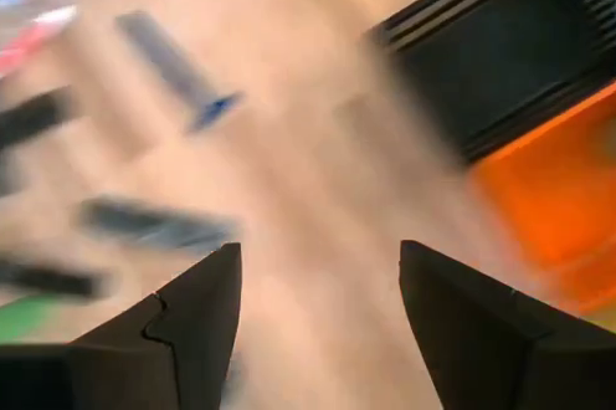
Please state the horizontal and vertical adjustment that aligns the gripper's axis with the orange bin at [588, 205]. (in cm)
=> 21.6 cm to the right, 6.3 cm down.
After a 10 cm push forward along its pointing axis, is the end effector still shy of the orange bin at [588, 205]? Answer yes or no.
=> Yes.
